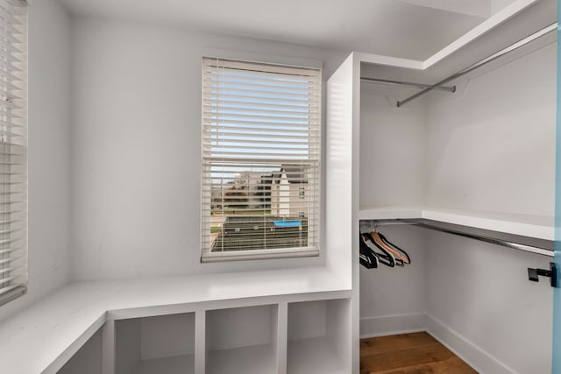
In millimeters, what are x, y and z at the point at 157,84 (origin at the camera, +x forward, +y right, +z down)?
(1660, -819, -682)

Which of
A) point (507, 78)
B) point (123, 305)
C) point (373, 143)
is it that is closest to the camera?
point (123, 305)

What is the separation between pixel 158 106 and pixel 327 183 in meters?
1.29

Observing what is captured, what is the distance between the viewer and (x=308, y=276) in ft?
5.54

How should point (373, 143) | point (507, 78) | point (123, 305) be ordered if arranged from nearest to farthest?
1. point (123, 305)
2. point (507, 78)
3. point (373, 143)

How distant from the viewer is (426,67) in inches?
59.8

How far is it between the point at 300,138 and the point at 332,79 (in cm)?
47

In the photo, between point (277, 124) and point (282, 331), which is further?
point (277, 124)

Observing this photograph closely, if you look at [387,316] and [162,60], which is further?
[387,316]

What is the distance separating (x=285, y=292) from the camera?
4.71 ft

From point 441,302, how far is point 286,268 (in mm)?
1284

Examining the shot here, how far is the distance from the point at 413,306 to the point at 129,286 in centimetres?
216

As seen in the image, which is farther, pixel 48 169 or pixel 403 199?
pixel 403 199

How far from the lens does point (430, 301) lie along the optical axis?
2.08 m

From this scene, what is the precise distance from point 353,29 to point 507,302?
1986 millimetres

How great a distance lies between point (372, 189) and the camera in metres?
2.03

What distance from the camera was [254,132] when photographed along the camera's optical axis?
5.94ft

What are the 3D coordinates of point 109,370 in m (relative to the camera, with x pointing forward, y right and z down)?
(1.23, -0.84, 0.90)

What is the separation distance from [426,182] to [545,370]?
4.27 ft

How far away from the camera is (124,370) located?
1.46 metres

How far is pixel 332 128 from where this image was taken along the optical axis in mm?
1752

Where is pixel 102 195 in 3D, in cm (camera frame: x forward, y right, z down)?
(160, -114, 6)

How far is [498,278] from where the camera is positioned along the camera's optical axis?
159 centimetres
